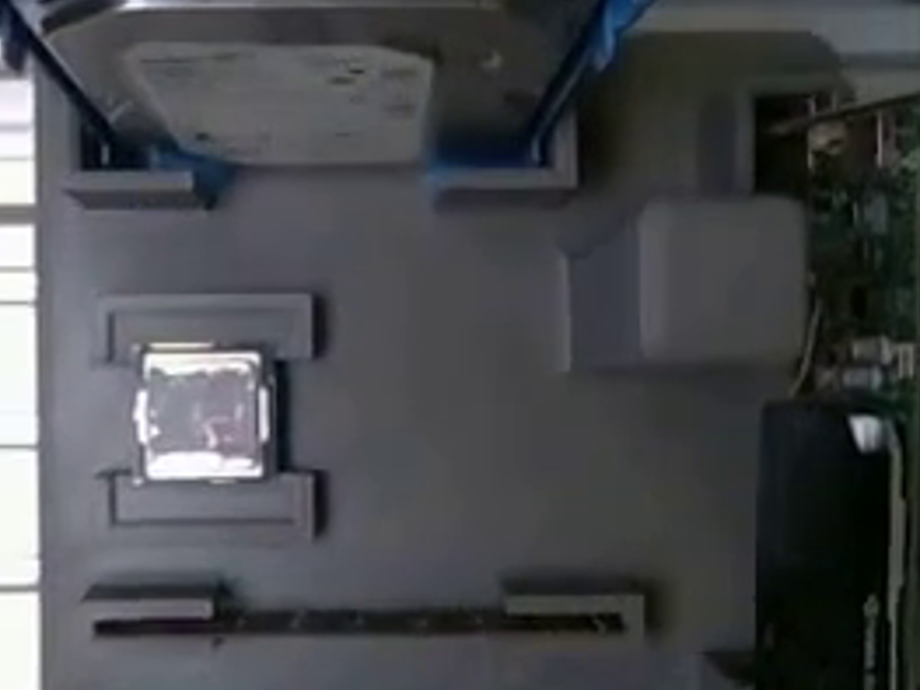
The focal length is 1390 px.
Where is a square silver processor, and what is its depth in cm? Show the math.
Location: (204, 397)
Edge pixels: (134, 415), (271, 415)
Apparent span = 271 - 134 = 137 px
Real span ≈ 3.5 cm
Depth = focal length × real span / apparent span = 1390 × 3.5 / 137 = 35.5 cm
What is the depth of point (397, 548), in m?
0.369
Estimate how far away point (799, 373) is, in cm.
33.2
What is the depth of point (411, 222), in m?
0.369
